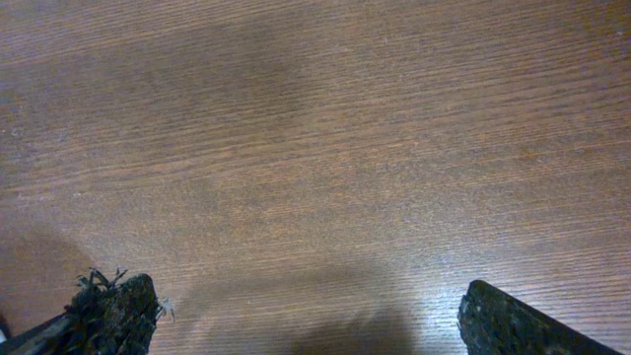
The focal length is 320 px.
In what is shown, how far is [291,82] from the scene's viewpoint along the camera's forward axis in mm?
220

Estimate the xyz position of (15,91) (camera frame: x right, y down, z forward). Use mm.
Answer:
(-224, -64, 239)

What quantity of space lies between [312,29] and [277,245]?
15.0 centimetres

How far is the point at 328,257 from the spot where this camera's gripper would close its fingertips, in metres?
0.12

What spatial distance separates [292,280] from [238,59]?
0.16 m

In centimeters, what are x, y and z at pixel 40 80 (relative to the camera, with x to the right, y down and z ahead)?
(-20.3, -7.2, 23.7)

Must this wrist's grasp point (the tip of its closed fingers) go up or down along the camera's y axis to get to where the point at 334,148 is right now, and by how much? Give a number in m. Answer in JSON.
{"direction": "up", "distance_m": 0.054}

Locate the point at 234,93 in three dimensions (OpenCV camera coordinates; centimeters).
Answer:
(-5.5, -5.8, 22.3)

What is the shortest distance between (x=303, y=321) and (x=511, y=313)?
0.17 metres

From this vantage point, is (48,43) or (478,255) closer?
(478,255)

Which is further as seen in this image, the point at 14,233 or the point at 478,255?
the point at 14,233

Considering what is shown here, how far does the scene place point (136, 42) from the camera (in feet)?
0.76

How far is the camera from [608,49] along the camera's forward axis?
0.20 m

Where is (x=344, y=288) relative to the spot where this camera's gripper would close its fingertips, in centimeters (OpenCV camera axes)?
(2.2, 4.0, 12.0)

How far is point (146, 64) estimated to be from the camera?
230 millimetres

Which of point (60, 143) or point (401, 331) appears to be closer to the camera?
point (401, 331)

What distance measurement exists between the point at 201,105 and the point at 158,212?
0.271 feet

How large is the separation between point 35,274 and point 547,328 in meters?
0.31

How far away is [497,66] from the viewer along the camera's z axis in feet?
0.68

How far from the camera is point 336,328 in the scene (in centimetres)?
21.5

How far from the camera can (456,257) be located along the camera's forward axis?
0.683ft

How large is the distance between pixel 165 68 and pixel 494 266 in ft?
0.86

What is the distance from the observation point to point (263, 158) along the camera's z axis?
8.70 inches

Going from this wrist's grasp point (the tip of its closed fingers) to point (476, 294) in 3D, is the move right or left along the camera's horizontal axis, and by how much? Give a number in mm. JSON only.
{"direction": "right", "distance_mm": 47}

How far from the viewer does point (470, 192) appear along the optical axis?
20.8 cm
